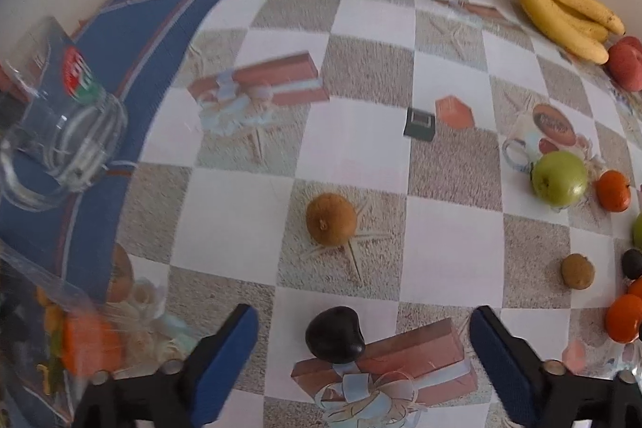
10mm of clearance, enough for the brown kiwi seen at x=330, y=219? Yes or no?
No
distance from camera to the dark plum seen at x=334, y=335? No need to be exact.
124mm
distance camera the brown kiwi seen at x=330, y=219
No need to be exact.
136mm
